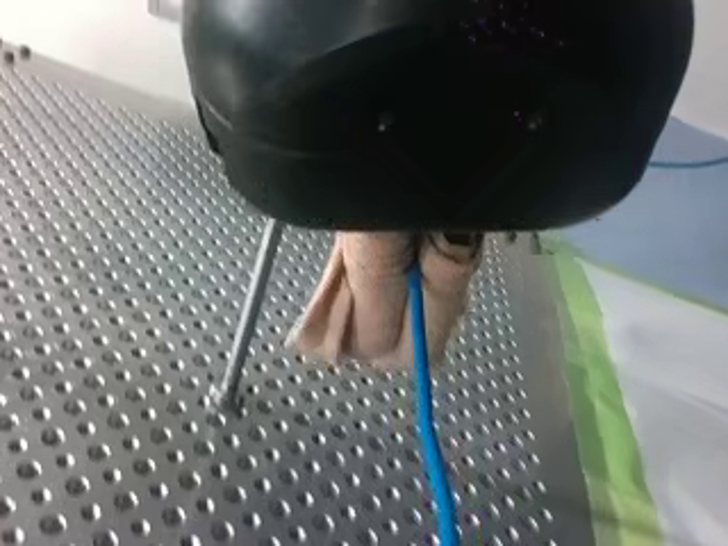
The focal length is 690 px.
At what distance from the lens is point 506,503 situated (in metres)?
0.348

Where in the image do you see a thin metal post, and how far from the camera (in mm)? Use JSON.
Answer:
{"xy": [249, 312], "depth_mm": 321}

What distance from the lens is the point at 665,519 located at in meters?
0.378

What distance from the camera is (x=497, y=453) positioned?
1.234 ft

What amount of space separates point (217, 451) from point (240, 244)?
0.203 metres

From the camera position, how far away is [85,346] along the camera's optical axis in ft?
1.128

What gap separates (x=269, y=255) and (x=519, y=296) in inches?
12.09

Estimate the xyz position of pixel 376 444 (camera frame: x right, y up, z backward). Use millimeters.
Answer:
(6, -89, -355)

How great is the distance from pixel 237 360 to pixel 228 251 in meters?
0.155

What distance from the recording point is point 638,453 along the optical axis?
0.422 meters

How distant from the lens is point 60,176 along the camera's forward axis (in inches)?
19.22

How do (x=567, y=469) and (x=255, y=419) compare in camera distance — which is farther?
(x=567, y=469)

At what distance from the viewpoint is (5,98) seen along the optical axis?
1.868ft

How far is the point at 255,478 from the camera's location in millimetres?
306

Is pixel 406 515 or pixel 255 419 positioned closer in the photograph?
pixel 406 515

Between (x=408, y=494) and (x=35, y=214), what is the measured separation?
0.288 meters

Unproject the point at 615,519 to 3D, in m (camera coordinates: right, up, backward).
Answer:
(0.132, -0.129, -0.361)

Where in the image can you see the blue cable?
(426, 419)

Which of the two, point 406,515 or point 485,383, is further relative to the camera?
point 485,383
